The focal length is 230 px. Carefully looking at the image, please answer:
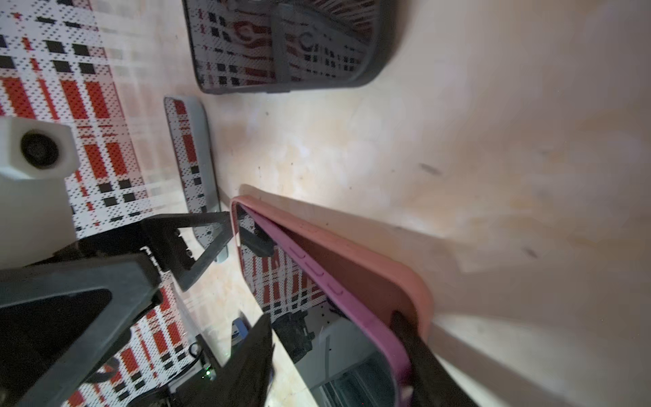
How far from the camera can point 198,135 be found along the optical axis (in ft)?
0.60

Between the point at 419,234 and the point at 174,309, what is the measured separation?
798 millimetres

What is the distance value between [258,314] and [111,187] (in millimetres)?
538

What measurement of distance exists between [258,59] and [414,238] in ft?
0.32

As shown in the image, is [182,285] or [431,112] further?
[182,285]

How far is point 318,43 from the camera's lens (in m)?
0.08

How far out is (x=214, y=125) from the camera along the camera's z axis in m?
0.18

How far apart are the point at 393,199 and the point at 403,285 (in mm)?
30

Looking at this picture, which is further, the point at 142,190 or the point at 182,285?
the point at 142,190

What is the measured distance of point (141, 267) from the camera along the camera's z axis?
0.09 meters

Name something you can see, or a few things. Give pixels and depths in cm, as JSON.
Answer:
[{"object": "pink case", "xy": [355, 253], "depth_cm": 9.8}]

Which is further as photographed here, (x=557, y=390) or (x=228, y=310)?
(x=228, y=310)

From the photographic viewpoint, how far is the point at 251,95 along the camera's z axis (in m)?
0.13

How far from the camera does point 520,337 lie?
0.222 ft

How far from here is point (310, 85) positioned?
0.09 metres

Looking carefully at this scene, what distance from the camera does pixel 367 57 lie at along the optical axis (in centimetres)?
6.3

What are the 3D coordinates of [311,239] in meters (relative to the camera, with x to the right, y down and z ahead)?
(-0.009, 0.019, 0.112)

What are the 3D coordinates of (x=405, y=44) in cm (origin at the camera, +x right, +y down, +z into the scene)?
(2.2, -4.2, 6.6)
